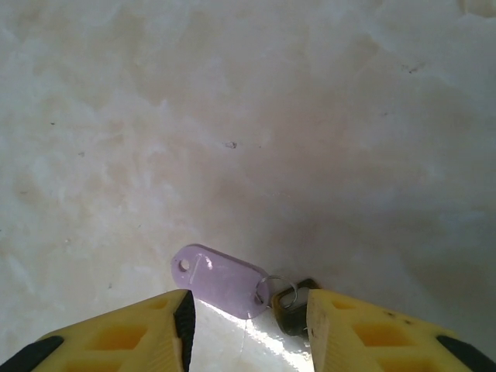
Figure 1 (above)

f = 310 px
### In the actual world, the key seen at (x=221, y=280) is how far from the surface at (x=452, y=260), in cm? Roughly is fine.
9 cm

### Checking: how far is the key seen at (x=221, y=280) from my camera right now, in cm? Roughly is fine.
14 cm

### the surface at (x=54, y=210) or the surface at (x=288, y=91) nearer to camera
the surface at (x=288, y=91)

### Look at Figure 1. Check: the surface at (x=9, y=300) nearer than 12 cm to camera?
no

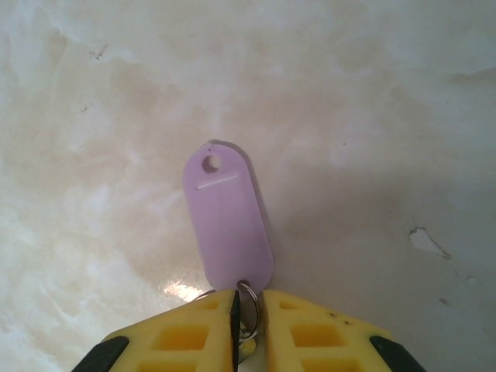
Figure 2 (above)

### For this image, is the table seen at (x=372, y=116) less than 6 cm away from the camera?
no

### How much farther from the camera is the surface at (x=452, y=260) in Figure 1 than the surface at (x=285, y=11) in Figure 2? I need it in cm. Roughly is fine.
2 cm

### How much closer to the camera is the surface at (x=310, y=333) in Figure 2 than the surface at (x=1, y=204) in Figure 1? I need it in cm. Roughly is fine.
11 cm

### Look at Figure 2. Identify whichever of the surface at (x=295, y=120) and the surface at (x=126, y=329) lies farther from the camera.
the surface at (x=295, y=120)

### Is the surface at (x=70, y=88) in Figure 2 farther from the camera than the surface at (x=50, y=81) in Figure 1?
no

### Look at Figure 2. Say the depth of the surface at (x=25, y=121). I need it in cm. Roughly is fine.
12 cm

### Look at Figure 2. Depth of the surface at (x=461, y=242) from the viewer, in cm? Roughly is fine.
8 cm

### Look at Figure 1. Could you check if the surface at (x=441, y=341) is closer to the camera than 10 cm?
yes

